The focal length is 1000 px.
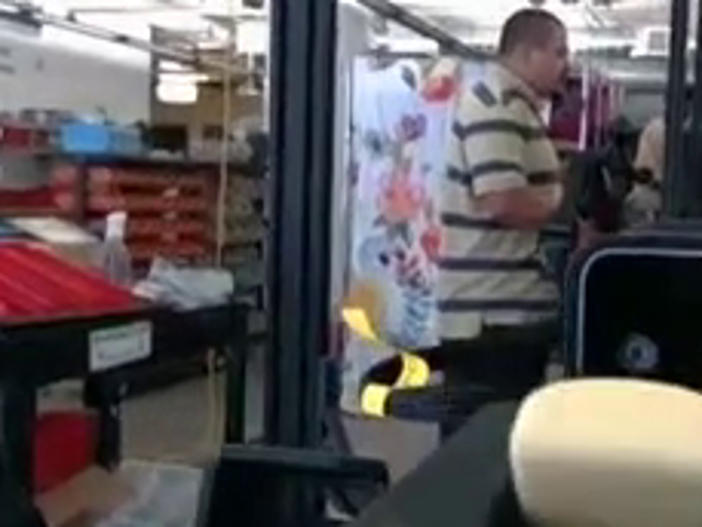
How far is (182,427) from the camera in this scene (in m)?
3.758

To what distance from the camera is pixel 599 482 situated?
0.081m

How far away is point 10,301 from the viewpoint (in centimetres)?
186.5

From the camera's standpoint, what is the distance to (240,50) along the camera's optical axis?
523.2cm

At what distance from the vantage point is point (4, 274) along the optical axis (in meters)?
1.960

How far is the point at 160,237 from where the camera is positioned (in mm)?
4879

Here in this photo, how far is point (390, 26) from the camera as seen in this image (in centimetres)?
516.7

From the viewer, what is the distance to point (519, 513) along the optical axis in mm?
85

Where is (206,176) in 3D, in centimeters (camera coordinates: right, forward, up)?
(-65.5, 494.9, 41.6)

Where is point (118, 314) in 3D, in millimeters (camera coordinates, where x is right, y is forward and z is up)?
(-437, 2041, -98)

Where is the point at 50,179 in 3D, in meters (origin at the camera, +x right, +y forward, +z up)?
(-1.351, 4.934, 0.390)

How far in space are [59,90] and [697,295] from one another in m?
5.466

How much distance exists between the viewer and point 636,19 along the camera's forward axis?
196.19 inches

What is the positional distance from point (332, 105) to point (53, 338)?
51.26 inches
